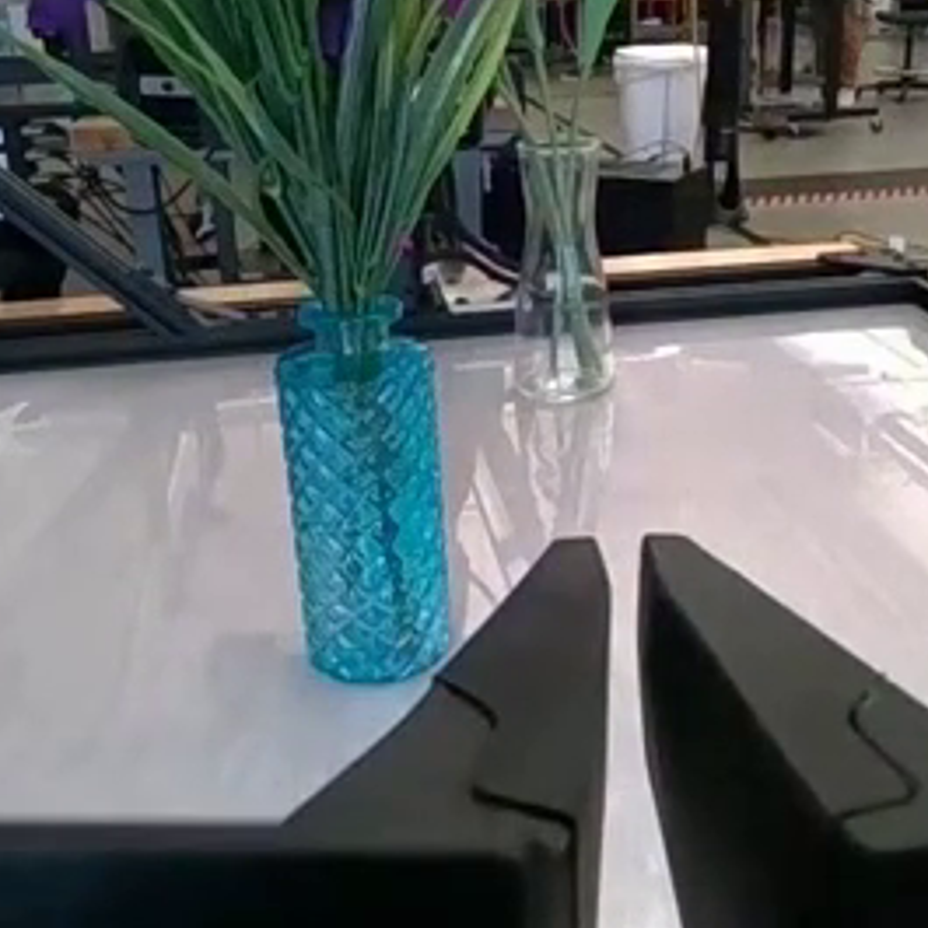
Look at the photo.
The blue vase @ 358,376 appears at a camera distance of 15 inches.
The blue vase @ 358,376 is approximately 2 inches in width.
